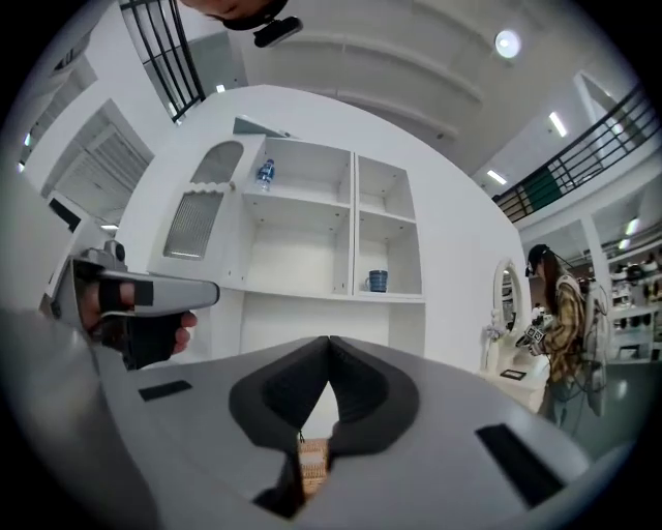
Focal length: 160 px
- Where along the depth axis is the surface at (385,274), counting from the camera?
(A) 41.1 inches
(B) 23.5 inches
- B
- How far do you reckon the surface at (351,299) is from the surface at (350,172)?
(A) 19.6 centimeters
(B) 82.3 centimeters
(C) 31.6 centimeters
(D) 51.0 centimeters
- D
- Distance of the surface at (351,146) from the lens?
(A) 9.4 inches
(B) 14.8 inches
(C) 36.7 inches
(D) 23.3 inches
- C
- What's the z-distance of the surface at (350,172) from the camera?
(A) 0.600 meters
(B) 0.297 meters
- A
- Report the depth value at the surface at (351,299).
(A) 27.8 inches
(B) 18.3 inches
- B
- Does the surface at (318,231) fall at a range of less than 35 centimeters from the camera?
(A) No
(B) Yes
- A
